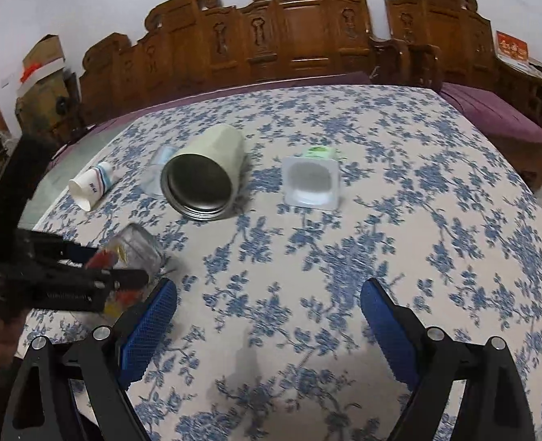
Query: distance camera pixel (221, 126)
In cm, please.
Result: 33.4
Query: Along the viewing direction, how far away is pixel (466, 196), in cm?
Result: 25.1
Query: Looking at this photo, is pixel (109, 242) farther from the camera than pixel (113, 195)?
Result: no
